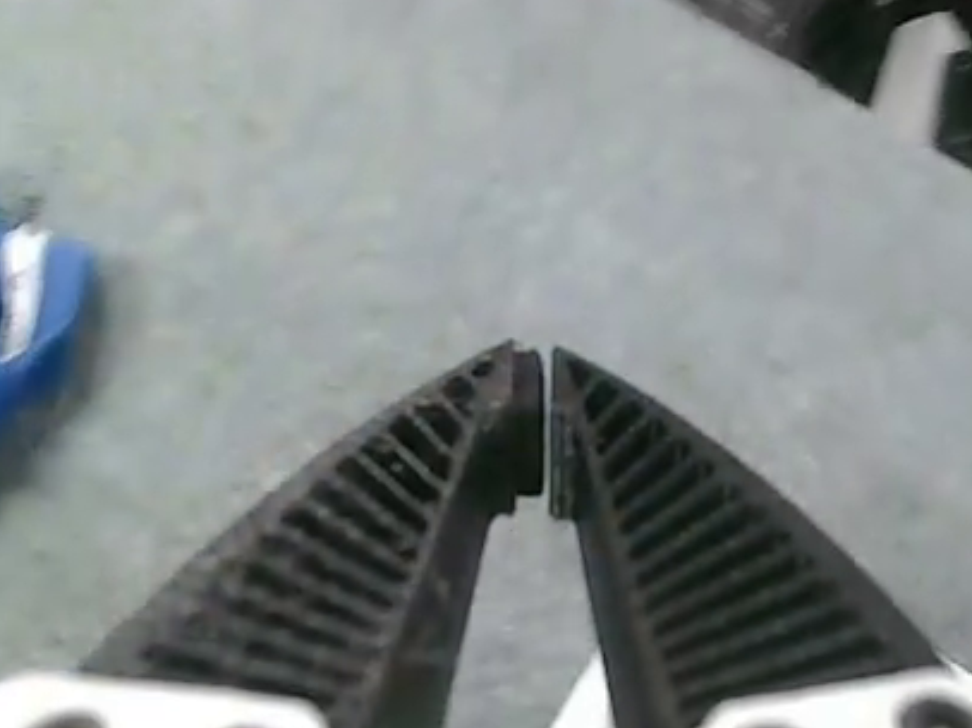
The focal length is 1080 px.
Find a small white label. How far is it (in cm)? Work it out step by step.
Location: (20, 252)
Opposite edges: (8, 359), (26, 223)
Span in pixels = √((26 − 8)² + (359 − 223)²) = 137 px
True span ≈ 4.6 cm
Depth = focal length × true span ÷ span in pixels = 1080 × 4.6 ÷ 137 = 36.3 cm
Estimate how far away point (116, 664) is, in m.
0.081
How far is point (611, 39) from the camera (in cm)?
46.5
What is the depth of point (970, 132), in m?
1.268
